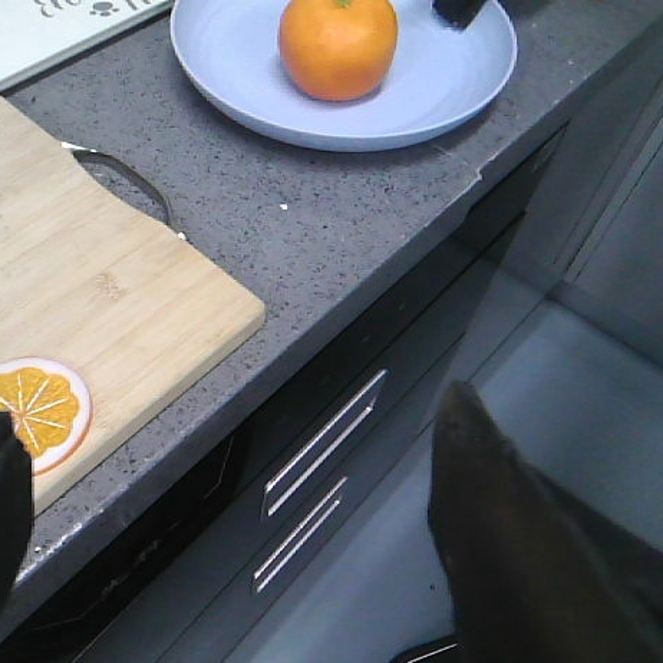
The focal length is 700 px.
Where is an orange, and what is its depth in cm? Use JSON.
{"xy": [336, 43], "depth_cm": 42.0}
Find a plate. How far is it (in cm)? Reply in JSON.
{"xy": [448, 72], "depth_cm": 48.0}
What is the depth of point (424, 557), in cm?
113.1
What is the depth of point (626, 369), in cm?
138.9
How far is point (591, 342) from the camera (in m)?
1.421
